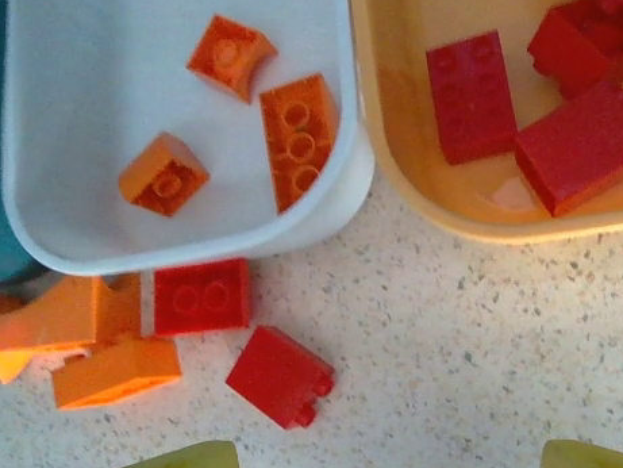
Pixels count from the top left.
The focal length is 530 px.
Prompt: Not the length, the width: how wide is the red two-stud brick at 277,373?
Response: 4.0 cm

